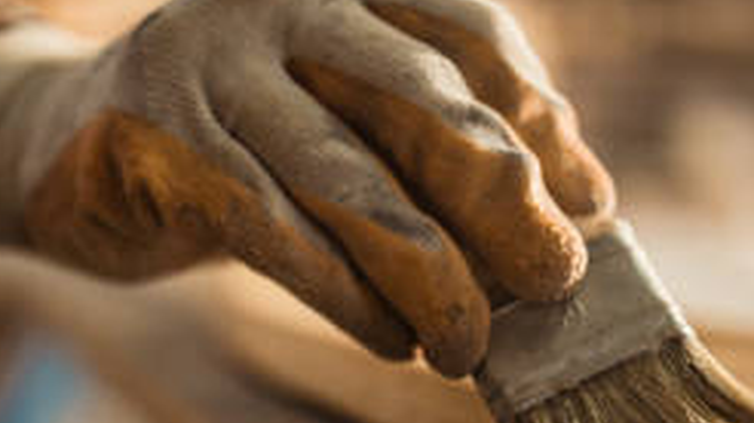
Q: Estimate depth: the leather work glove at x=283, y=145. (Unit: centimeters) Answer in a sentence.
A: From the lens, the leather work glove at x=283, y=145 is about 32.6 cm away.
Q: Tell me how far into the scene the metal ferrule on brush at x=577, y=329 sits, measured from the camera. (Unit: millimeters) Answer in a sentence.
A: From where the picture was taken, the metal ferrule on brush at x=577, y=329 is about 332 mm away.
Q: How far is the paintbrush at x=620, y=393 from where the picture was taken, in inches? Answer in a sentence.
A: Seen from the camera, the paintbrush at x=620, y=393 lies at a depth of 12.6 in.
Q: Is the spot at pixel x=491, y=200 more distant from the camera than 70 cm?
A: no
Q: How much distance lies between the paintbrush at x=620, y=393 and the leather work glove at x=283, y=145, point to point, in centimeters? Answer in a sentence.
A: The real-world distance between the paintbrush at x=620, y=393 and the leather work glove at x=283, y=145 is approximately 10.6 cm.
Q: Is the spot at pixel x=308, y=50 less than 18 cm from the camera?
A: no
